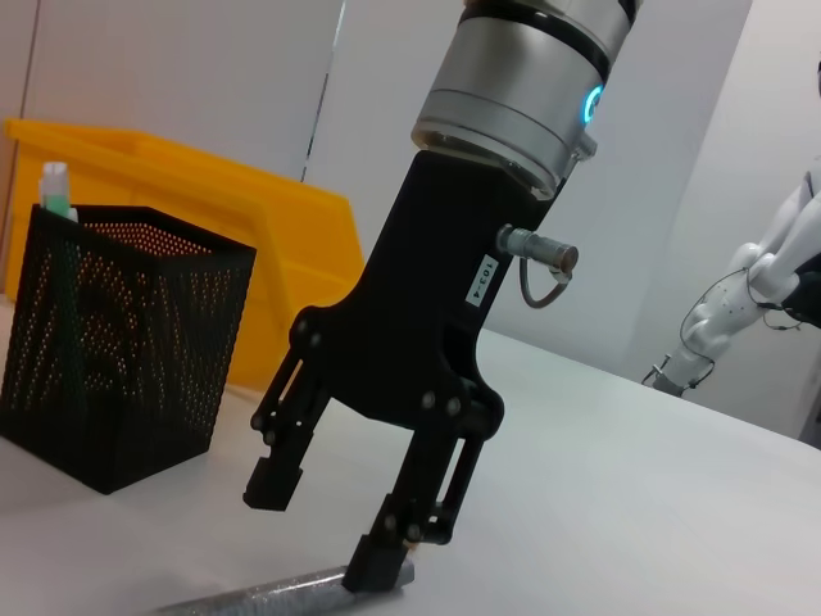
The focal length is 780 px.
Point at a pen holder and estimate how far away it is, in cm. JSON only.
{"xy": [132, 294], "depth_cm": 32.4}
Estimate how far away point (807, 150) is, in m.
2.314
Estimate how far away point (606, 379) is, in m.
0.774
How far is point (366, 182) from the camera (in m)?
0.890
